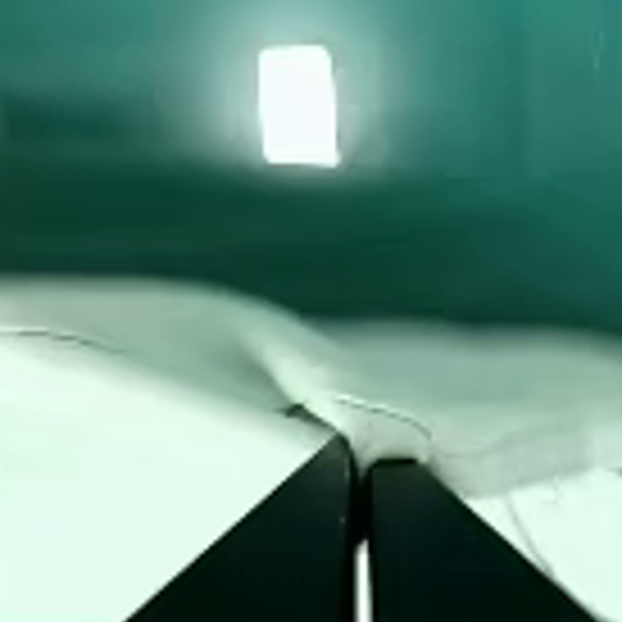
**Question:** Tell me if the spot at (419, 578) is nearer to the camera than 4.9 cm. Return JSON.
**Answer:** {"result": false}

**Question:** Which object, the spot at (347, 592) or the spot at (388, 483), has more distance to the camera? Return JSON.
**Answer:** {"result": "spot at (388, 483)"}

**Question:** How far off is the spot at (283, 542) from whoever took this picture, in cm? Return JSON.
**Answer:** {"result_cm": 12.4}

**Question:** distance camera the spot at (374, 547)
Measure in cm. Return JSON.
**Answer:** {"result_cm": 14.3}

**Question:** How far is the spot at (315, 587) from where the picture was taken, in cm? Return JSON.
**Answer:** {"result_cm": 11.4}

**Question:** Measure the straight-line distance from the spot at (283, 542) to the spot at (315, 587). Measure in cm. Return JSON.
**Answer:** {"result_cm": 1.2}

